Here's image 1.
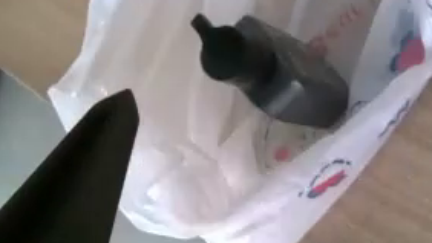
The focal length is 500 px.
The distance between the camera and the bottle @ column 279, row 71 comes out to 0.291m.
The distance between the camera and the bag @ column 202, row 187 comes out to 0.354m.
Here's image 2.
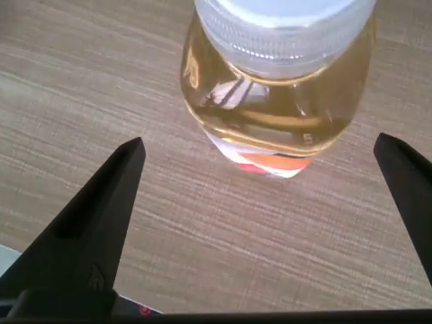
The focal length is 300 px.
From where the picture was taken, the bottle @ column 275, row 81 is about 0.069m away.
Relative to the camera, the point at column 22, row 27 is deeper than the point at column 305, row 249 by 0.063m.
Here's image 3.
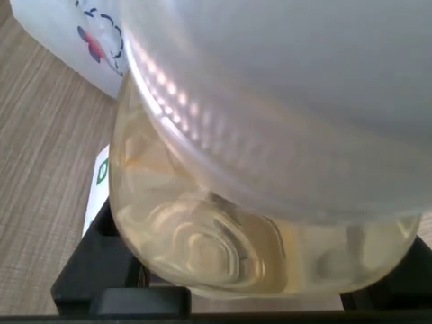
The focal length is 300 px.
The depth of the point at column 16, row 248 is 0.179m.
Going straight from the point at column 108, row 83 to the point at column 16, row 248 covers 0.147m.
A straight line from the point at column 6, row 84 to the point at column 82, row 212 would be 0.117m long.
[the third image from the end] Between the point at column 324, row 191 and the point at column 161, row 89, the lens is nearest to the point at column 324, row 191.
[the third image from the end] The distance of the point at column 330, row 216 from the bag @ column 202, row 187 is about 0.099m.
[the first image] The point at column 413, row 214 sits 0.333m from the camera.
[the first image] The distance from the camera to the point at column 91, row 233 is 0.101m.
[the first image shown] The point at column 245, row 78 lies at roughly 0.286m from the camera.
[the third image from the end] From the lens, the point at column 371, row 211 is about 0.351m away.
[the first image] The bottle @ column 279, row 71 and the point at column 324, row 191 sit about 0.091m from each other.
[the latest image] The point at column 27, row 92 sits 0.229m from the camera.
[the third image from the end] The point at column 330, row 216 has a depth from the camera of 0.369m.
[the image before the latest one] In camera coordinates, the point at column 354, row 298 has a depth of 0.205m.
